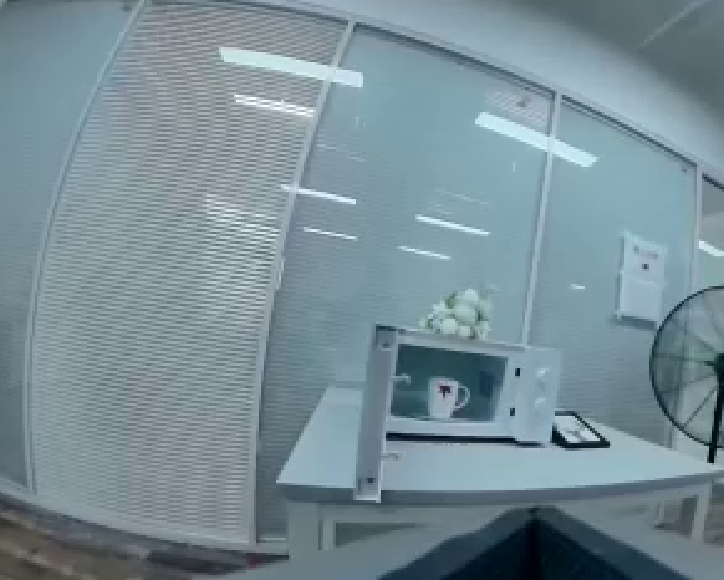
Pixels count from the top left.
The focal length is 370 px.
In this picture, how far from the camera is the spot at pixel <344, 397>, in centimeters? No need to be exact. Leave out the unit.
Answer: 136
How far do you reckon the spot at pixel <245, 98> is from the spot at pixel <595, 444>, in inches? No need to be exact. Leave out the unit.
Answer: 74
